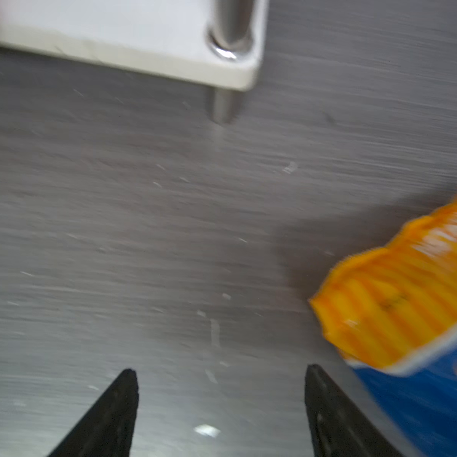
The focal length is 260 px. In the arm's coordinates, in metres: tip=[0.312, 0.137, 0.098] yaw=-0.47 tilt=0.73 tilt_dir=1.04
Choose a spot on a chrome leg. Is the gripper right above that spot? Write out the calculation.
Chrome leg: at (231, 27)
Where the gripper would land: (220, 344)
Error right in the image: about 0.001 m
Error up in the image: about 0.159 m
Image right, in the arm's axes = (cos(yaw), sin(yaw)) = (cos(-0.47), sin(-0.47)) = (0.892, -0.453)
Image up, in the arm's axes = (-sin(yaw), cos(yaw)) = (0.453, 0.892)
Move = error right * image right + error up * image up = 0.001 * (0.892, -0.453) + 0.159 * (0.453, 0.892) = (0.073, 0.141) m
New position = tip + move = (0.312, 0.137) + (0.073, 0.141) = (0.385, 0.278) m
Length of the move = sqrt(0.073^2 + 0.141^2) = 0.159 m
Lined up (within 0.02 m)? 0.159 >= 0.02, so no
